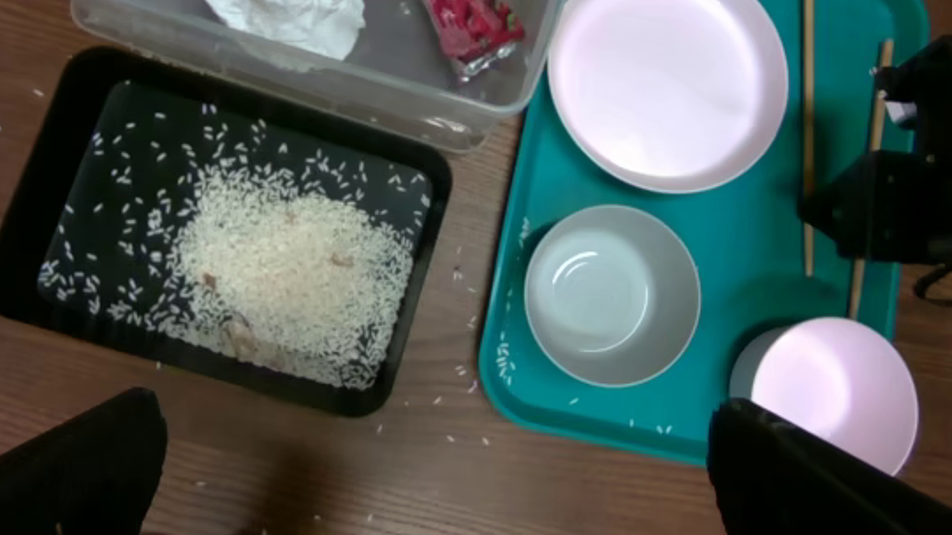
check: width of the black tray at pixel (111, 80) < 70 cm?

Yes.

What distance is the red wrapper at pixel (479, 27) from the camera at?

40.3 cm.

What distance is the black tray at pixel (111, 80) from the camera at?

40.3 cm.

